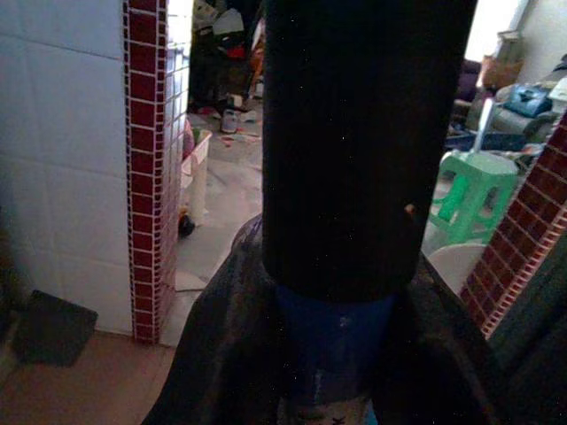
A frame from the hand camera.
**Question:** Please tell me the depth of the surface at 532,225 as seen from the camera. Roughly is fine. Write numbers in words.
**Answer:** eighty-six centimetres

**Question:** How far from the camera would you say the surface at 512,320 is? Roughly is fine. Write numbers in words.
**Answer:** ninety-two centimetres

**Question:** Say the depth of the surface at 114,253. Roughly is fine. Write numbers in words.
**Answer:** eighty-five centimetres

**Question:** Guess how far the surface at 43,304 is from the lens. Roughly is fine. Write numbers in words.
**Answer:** ninety-two centimetres

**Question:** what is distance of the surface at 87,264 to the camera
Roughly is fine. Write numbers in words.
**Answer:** eighty-eight centimetres

